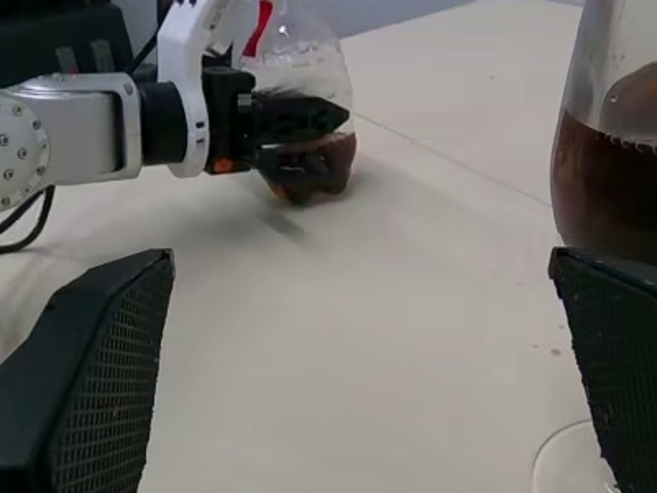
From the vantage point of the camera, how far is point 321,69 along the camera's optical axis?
39.6 cm

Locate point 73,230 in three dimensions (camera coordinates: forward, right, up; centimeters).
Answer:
(43.2, -17.5, 1.0)

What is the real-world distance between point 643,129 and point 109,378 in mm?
129

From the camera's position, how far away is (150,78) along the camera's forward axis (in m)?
0.380

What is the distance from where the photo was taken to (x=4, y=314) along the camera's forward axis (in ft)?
1.173

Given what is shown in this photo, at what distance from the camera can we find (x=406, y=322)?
0.324 m

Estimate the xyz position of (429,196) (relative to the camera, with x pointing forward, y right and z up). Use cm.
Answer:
(43.1, 6.7, 3.3)

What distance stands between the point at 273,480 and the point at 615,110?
0.178 metres

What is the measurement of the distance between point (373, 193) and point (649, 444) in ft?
1.211

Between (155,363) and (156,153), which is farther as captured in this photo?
(156,153)

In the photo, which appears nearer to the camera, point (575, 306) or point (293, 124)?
point (575, 306)

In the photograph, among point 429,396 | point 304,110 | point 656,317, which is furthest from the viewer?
point 304,110

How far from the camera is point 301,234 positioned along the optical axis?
404 mm

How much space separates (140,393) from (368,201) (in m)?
0.353

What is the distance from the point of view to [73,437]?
6.2 cm

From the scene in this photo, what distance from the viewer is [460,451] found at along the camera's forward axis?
0.255m

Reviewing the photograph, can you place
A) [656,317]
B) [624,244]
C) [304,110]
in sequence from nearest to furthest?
[656,317] < [624,244] < [304,110]

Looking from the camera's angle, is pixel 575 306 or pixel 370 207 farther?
pixel 370 207

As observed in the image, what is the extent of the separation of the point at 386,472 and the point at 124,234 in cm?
25.2

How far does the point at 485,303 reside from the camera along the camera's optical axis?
331mm

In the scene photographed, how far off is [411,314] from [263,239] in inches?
4.63

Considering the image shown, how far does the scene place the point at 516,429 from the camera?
262 mm

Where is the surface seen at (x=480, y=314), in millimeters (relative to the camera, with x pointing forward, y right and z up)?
(324, 75, -34)
